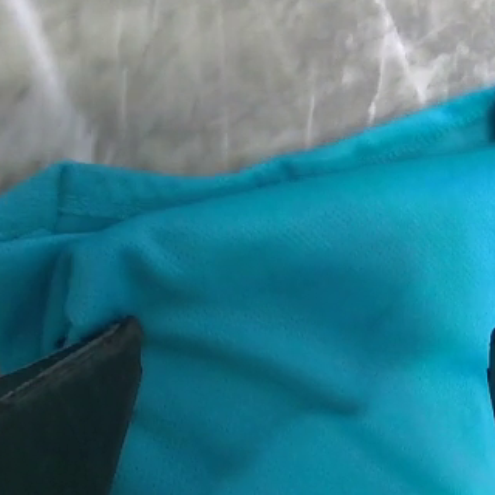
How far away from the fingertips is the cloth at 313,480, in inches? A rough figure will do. 2
